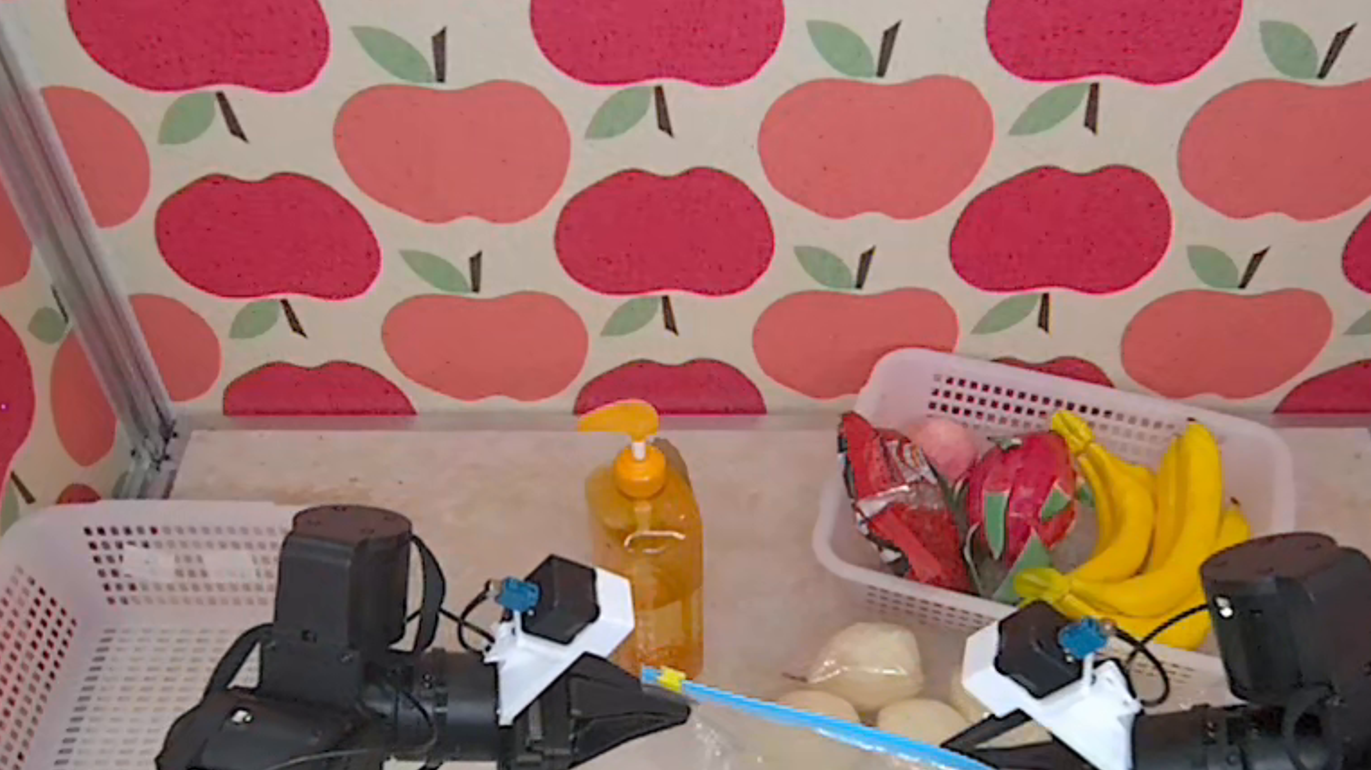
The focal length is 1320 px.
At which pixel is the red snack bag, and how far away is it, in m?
(895, 495), 1.016 m
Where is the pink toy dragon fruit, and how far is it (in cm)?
(1028, 508), 106.6 cm
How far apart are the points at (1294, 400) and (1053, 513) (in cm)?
35.2
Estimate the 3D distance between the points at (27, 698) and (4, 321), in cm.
29.6
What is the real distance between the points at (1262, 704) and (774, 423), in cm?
74.1
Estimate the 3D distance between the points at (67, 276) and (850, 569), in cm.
69.9
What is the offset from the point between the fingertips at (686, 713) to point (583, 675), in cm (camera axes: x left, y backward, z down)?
5.2, 3.5, -2.4
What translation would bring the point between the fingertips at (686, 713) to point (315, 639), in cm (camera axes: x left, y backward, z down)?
17.2, 9.9, -4.7
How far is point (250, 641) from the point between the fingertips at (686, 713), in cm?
22.9
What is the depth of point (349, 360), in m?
1.22
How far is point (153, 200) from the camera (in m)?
1.09
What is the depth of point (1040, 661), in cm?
56.6
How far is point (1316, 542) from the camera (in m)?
0.57
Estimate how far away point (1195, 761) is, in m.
0.59
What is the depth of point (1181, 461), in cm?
106.3
